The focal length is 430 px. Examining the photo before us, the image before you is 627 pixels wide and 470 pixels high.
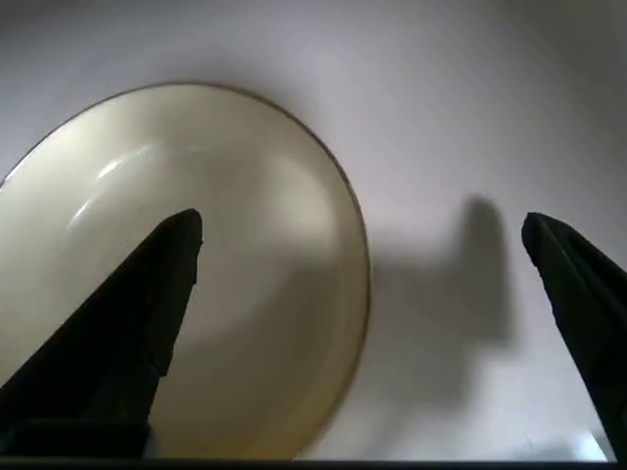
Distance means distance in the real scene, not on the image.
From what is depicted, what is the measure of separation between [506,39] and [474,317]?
123mm

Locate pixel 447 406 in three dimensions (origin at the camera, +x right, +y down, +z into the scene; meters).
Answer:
(0.048, 0.061, 0.150)

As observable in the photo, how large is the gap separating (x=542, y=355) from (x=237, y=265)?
0.406ft

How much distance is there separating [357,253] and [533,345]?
0.07 metres

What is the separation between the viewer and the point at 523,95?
0.572ft

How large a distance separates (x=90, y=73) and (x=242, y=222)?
0.13 meters

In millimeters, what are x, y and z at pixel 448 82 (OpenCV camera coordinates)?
(59, -67, 184)

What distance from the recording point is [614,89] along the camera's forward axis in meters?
0.17

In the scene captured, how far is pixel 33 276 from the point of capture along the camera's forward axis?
0.664 feet

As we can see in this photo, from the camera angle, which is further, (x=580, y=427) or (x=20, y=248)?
(x=20, y=248)

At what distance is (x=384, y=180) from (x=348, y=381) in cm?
8.2

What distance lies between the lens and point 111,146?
0.21m

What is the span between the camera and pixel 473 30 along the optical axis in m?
0.19

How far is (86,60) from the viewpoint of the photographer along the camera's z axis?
235 mm

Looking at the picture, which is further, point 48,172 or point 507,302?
point 48,172

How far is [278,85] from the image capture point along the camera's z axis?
8.02 inches

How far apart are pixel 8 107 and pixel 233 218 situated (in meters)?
0.15

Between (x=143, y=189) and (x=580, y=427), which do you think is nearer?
(x=580, y=427)

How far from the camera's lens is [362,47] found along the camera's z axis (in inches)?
7.82

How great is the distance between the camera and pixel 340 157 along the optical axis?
185 mm

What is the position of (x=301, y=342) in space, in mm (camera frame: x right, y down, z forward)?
(-5, 44, 175)
